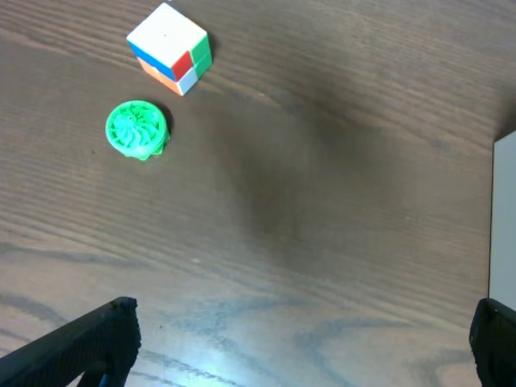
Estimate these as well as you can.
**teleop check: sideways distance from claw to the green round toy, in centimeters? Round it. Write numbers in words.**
Left by fifteen centimetres.

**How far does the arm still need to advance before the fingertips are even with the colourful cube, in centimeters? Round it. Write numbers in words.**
Twenty-six centimetres.

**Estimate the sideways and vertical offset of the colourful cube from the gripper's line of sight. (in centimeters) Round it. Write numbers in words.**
Left by twelve centimetres, up by six centimetres.

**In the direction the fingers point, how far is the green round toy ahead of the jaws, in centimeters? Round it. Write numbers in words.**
Twenty-three centimetres.

